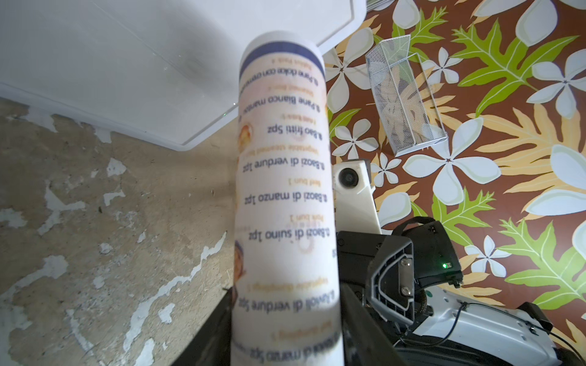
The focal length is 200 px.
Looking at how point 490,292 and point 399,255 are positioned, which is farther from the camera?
point 490,292

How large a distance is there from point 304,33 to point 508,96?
0.68 m

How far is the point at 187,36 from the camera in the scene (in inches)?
5.29

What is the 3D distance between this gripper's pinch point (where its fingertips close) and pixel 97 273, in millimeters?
149

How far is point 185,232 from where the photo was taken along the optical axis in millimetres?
220

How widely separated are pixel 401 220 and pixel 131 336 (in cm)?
66.4

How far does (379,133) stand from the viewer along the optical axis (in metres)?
0.66

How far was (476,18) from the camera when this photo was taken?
0.56 meters

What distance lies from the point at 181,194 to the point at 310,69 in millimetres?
195

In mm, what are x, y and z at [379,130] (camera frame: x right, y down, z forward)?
(280, -151, 656)

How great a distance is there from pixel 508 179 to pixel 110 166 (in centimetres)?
81.1

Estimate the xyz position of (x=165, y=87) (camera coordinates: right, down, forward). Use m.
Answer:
(-0.098, -0.068, 0.159)

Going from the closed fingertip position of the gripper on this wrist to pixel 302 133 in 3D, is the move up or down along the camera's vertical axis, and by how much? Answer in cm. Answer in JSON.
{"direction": "up", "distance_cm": 6.8}

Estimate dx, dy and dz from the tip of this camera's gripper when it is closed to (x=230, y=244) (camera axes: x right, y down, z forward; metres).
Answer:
(-0.085, 0.032, 0.188)

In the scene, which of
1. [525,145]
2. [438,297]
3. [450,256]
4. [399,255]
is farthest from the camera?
[525,145]

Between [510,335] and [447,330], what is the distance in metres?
0.08

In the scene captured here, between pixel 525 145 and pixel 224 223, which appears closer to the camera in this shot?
pixel 224 223

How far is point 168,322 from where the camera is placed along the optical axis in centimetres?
18.7

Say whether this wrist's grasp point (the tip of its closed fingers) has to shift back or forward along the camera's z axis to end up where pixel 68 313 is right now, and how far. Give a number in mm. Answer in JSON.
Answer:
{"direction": "forward", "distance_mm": 35}

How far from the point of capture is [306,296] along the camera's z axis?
0.07m

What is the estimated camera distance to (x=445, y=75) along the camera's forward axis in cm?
58.8

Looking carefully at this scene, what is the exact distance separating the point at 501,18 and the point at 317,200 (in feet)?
2.72

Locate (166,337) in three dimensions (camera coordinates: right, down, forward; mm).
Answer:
(-112, 132, 183)

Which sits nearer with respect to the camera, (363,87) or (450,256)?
(450,256)

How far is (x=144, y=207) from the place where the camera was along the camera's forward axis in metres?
0.19

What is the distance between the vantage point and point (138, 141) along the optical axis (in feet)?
0.63

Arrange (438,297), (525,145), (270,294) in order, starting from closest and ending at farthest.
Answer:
(270,294) → (438,297) → (525,145)
